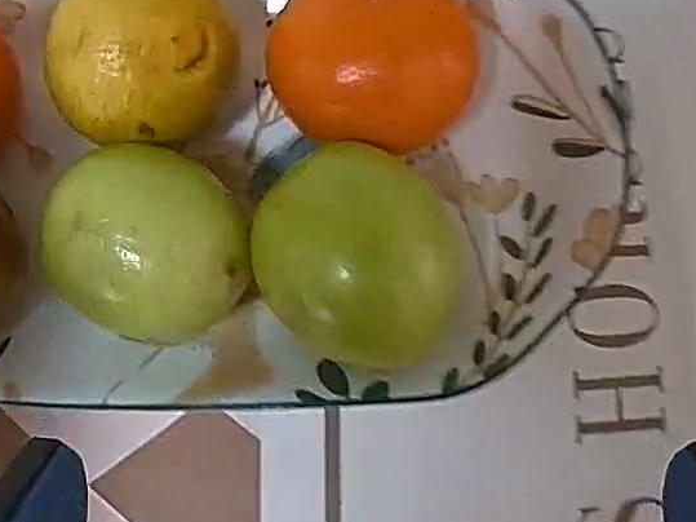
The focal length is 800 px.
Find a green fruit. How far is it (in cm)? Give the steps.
Position in the image: (359, 265)
Endpoints: (281, 179), (439, 337)
Span in pixels = sqrt((439 - 281)^2 + (337 - 179)^2) = 223 px
Actual span ≈ 5.8 cm
Distance = focal length * actual span / span in pixels = 800 * 5.8 / 223 = 20.8 cm
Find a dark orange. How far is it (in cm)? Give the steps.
Position in the image: (373, 49)
Endpoints: (271, 33), (476, 72)
Span in pixels = sqrt((476 - 271)^2 + (72 - 33)^2) = 209 px
Actual span ≈ 6.1 cm
Distance = focal length * actual span / span in pixels = 800 * 6.1 / 209 = 23.3 cm
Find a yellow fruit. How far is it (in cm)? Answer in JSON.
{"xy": [143, 49], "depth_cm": 21.6}
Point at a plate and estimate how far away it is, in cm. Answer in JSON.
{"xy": [531, 172], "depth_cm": 24.7}
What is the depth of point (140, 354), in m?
0.24
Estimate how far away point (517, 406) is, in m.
0.24
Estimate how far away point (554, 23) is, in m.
0.25
